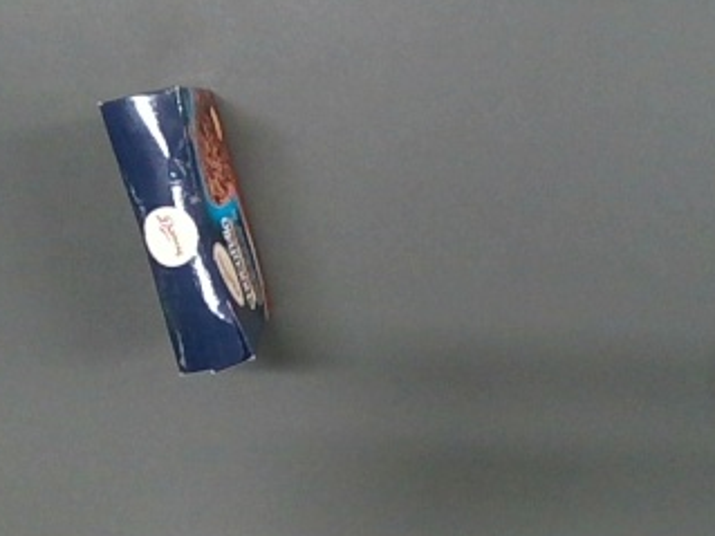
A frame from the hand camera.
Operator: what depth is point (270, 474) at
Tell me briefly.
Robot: It's about 22.5 inches away.
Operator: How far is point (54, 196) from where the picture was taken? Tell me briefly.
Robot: Depth: 20.7 inches.
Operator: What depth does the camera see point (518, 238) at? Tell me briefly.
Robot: Roughly 21.0 inches from the viewpoint.
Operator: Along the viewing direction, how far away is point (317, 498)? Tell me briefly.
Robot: About 22.7 inches from the camera.
